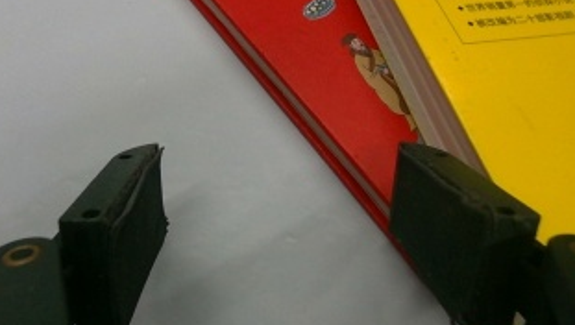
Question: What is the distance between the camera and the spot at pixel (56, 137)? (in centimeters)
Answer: around 11.8 cm

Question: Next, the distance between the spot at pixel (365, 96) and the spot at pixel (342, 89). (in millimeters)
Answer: around 7 mm

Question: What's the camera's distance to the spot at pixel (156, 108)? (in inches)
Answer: around 5.0 in

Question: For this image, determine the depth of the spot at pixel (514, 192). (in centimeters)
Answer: around 9.9 cm

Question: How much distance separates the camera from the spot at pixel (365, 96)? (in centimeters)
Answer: around 12.8 cm

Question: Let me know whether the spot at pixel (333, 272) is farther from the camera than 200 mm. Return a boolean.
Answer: false

